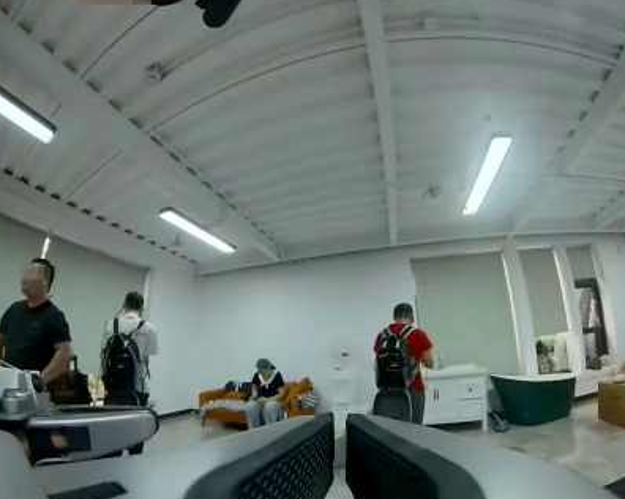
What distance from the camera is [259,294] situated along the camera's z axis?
4130mm

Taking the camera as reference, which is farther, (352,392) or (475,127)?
(352,392)

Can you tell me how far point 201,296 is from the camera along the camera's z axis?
14.944 ft

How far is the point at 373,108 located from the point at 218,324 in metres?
4.110

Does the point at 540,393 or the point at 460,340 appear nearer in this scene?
the point at 540,393

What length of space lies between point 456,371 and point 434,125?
2.744 m

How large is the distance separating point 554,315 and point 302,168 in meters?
4.090

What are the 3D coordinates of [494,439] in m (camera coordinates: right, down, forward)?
(1.945, 1.963, 1.581)

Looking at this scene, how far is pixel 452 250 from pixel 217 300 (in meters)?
4.231

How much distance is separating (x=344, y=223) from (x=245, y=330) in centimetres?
248.0

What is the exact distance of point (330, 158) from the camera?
225.7 cm

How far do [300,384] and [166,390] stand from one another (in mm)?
2524

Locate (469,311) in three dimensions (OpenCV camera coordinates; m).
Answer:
(2.289, 0.840, 2.944)

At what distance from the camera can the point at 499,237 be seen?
3.146m

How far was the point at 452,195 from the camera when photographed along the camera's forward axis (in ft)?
8.563

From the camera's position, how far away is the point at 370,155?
219.6cm

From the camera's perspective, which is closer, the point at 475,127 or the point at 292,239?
the point at 475,127

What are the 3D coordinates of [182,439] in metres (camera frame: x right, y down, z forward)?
(-1.829, 2.399, 2.361)

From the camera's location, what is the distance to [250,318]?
4.018 metres

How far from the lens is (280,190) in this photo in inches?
105.40

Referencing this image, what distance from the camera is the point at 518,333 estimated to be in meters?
2.568
